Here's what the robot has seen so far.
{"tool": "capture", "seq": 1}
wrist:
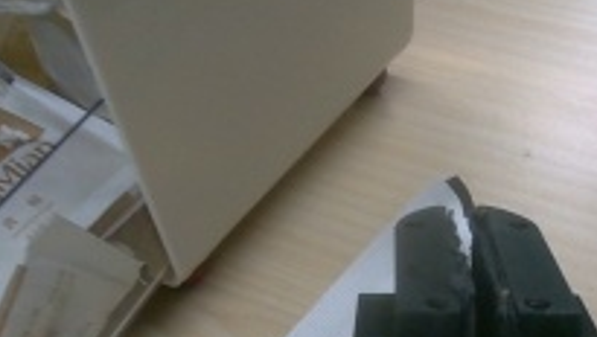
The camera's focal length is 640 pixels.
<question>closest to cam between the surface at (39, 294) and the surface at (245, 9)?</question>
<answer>The surface at (39, 294).</answer>
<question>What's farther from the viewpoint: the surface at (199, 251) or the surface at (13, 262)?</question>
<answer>The surface at (199, 251).</answer>
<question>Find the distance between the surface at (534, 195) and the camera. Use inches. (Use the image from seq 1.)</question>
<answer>8.8 in.</answer>
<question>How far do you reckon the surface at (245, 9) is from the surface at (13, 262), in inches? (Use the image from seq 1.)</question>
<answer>3.3 in.</answer>
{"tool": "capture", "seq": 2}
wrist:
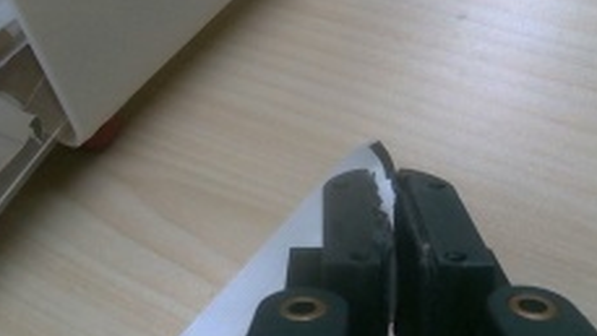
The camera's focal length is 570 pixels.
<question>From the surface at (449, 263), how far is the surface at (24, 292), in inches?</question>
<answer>4.5 in.</answer>
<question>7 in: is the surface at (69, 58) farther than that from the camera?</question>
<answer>No.</answer>
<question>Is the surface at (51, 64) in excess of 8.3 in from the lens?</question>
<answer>No.</answer>
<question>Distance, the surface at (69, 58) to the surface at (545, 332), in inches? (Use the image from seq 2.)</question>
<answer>4.7 in.</answer>
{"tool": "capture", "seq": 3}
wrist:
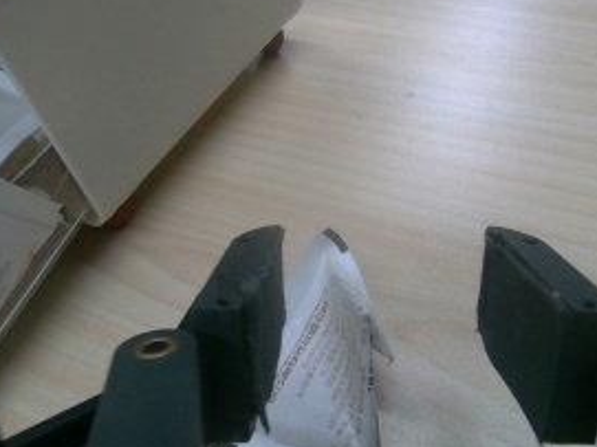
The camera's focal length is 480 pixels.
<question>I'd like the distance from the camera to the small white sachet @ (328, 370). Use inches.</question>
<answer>4.9 in.</answer>
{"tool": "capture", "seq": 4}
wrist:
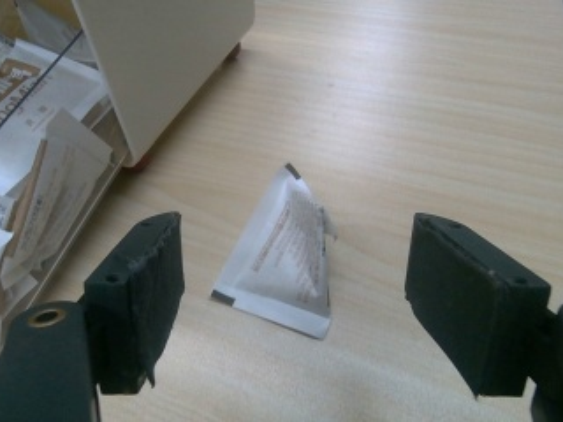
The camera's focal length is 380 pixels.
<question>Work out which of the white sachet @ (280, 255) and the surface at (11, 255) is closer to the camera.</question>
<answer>The surface at (11, 255).</answer>
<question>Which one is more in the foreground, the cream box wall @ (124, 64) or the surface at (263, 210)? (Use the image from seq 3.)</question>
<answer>The cream box wall @ (124, 64).</answer>
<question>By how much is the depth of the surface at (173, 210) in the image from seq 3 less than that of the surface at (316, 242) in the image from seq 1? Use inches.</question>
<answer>1.4 in.</answer>
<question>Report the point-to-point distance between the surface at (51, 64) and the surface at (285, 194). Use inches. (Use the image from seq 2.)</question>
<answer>2.7 in.</answer>
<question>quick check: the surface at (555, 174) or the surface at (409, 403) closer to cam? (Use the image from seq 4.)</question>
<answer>The surface at (409, 403).</answer>
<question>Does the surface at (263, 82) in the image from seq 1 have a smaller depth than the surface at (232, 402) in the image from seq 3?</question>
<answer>No.</answer>
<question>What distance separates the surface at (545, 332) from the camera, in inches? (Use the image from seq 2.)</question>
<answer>2.5 in.</answer>
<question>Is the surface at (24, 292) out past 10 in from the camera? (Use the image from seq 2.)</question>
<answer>No.</answer>
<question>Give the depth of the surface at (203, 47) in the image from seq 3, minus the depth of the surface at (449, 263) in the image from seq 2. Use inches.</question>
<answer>4.1 in.</answer>
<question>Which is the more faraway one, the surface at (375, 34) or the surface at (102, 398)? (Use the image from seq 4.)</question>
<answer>The surface at (375, 34).</answer>
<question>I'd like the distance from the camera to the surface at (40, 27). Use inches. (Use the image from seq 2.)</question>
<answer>5.0 in.</answer>
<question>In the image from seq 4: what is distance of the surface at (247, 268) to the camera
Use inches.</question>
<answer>6.4 in.</answer>
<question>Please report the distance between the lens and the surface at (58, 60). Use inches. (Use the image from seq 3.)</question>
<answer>5.0 in.</answer>
